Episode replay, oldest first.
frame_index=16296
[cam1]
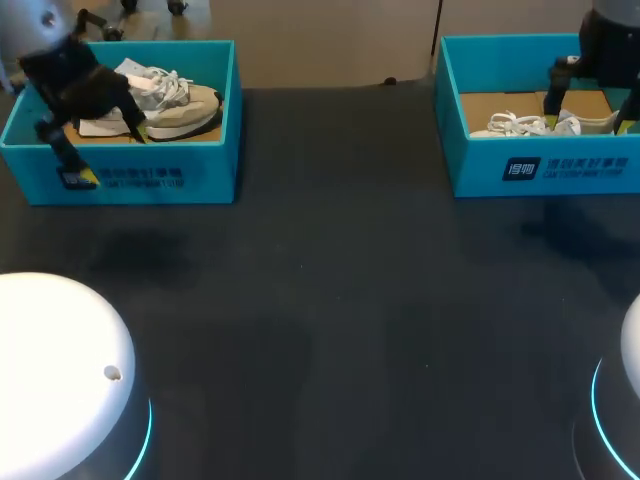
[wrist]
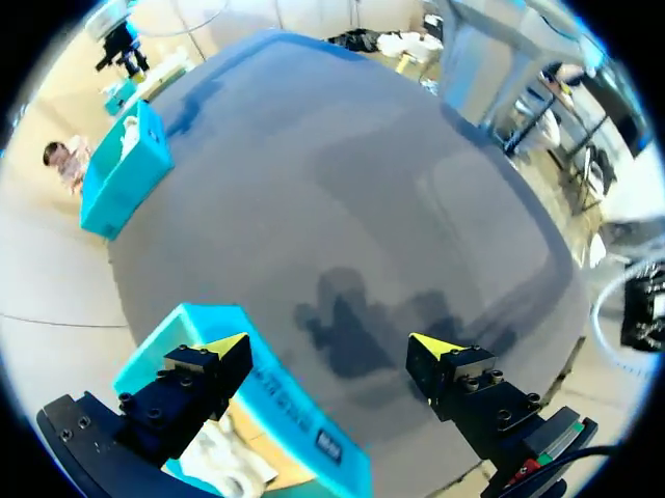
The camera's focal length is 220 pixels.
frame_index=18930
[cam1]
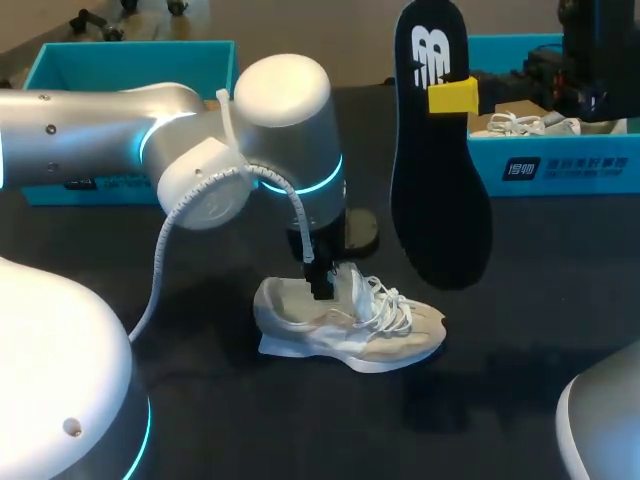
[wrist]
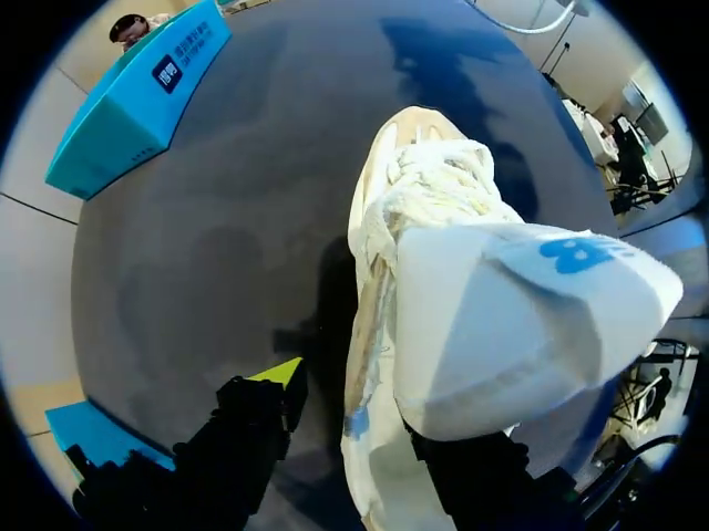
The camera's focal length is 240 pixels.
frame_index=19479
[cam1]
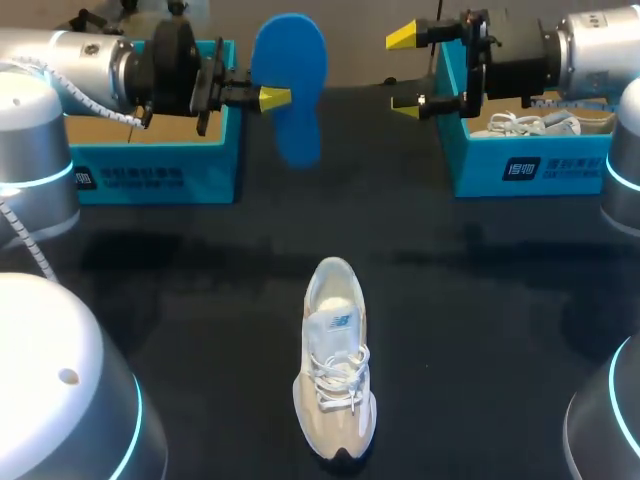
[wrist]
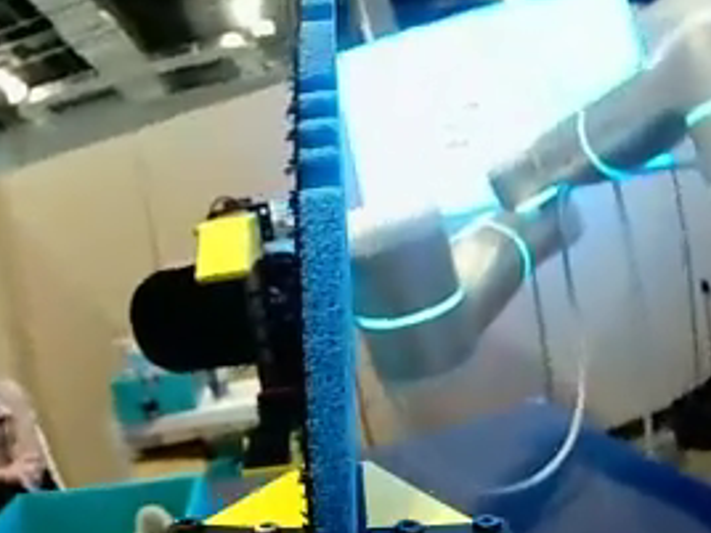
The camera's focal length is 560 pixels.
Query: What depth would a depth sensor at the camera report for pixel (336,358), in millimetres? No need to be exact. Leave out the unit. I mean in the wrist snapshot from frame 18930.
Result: 171
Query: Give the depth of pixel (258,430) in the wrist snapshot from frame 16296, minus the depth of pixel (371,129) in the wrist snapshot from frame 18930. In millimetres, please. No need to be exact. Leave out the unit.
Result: 89
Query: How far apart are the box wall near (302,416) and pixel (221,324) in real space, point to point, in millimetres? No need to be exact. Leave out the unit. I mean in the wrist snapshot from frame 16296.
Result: 167
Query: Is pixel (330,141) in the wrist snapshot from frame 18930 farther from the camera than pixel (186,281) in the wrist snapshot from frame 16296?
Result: no
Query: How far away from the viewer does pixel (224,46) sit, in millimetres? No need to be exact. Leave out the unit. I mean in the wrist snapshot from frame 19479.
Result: 5482
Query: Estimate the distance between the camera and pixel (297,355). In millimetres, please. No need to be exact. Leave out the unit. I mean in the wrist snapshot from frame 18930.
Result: 172
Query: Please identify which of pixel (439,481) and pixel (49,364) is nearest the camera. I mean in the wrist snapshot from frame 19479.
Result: pixel (439,481)
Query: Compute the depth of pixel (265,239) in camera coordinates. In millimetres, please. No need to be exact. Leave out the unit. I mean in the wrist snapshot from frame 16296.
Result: 359
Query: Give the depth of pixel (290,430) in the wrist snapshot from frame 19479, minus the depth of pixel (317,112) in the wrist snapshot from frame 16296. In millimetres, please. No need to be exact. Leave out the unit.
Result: -145
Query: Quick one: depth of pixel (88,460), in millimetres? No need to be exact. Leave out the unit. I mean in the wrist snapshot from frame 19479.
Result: 2421
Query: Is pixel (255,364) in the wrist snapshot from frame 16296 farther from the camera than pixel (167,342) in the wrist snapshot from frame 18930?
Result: yes
